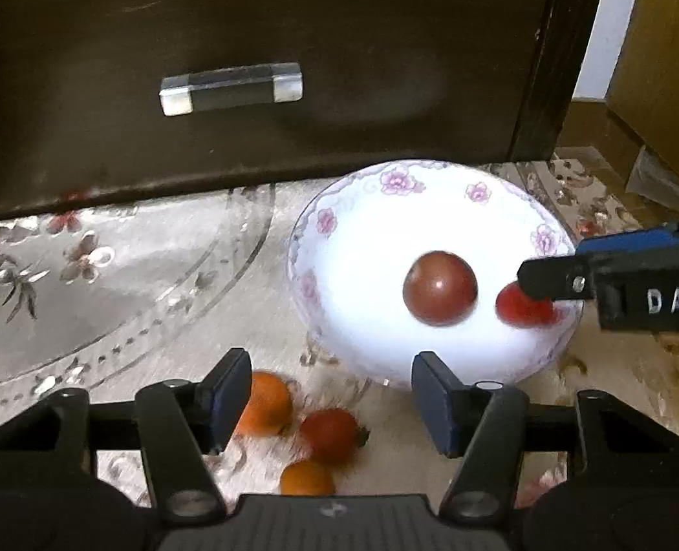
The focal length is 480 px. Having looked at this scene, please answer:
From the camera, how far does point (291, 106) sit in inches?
12.49

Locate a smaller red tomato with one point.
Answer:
(516, 308)

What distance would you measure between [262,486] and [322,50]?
10.33 inches

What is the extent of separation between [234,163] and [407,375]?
0.659 ft

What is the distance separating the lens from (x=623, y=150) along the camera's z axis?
0.822 meters

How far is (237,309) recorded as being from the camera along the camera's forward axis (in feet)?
0.970

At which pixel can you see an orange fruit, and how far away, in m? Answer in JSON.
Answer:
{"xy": [267, 402], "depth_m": 0.230}

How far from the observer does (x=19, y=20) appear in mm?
218

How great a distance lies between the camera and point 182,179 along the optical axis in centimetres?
34.3

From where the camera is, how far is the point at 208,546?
2.07 inches

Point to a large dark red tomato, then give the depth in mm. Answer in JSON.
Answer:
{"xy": [440, 289], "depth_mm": 264}

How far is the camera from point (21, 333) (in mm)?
269

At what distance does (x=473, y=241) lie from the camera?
0.323 meters

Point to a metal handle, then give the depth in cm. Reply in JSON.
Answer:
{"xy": [231, 98], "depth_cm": 28.4}

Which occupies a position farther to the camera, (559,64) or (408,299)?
(559,64)

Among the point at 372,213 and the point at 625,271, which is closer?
the point at 625,271

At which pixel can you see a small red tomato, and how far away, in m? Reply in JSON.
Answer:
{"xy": [332, 437], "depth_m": 0.224}

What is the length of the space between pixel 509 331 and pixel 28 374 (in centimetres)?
29.9

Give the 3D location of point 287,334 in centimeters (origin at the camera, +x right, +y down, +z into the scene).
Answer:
(-3.1, 3.6, 28.6)

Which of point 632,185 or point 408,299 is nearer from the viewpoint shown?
point 408,299

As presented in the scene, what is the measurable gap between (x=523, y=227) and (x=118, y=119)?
28.9cm

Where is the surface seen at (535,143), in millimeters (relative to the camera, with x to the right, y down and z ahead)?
(169, -112, 380)
